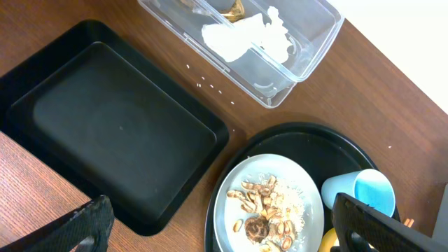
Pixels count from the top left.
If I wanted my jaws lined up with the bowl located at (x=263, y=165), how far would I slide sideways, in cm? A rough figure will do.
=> 6 cm right or so.
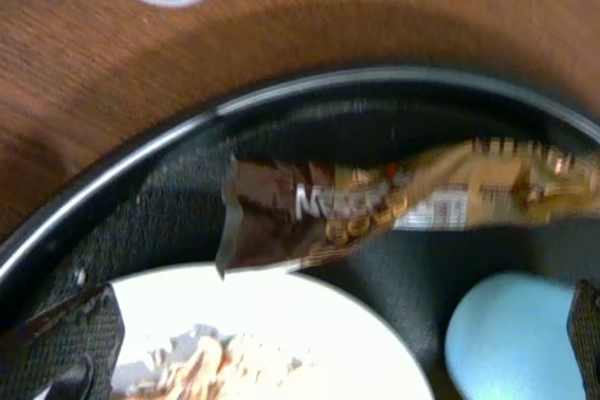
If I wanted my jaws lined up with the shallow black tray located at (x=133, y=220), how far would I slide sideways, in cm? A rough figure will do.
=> 7 cm left or so.
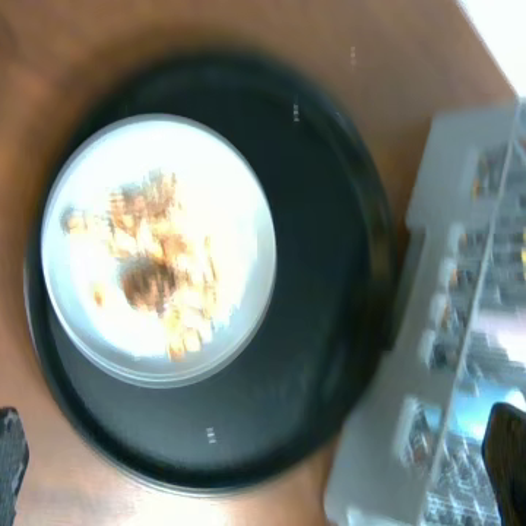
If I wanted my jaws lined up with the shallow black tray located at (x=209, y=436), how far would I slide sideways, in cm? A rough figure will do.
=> 4 cm left or so.
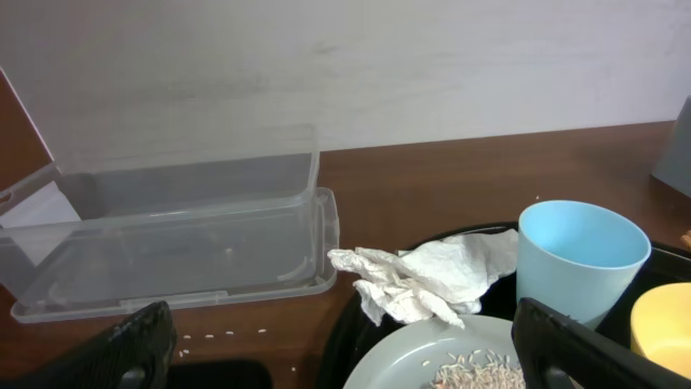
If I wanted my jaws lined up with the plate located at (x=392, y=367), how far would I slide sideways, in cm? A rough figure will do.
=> 3 cm right or so.
